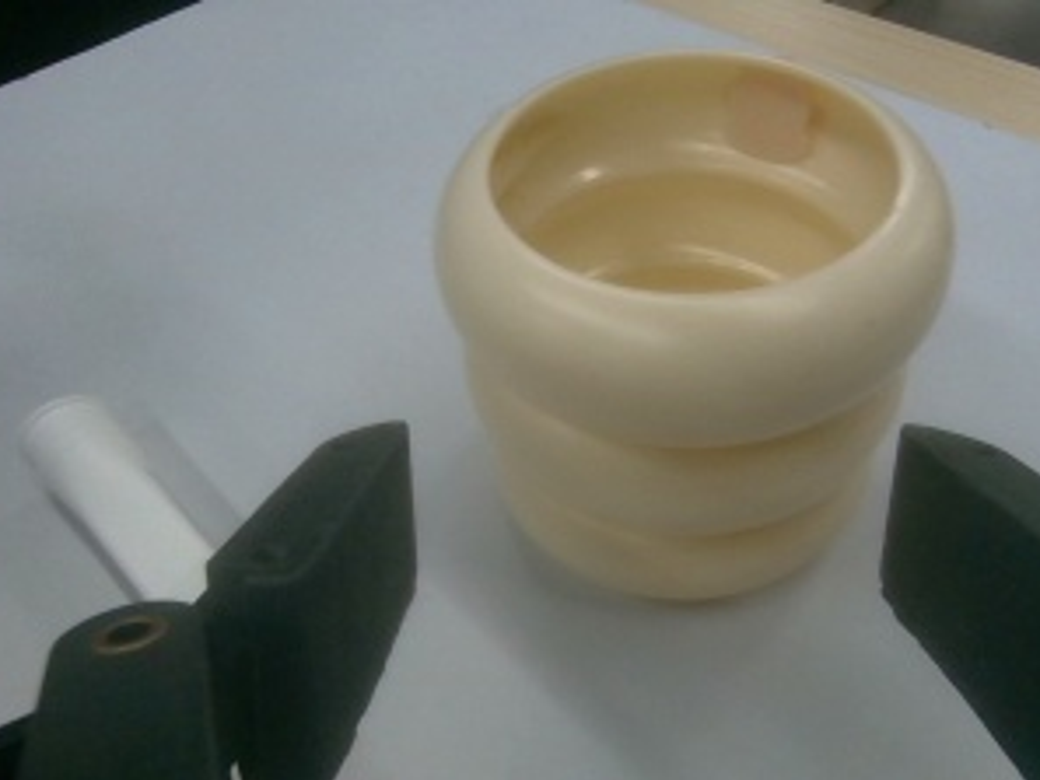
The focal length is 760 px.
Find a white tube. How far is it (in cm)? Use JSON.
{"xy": [89, 463], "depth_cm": 20.7}
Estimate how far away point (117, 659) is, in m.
0.060
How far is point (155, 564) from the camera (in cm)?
19.0
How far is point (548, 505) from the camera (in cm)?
18.7
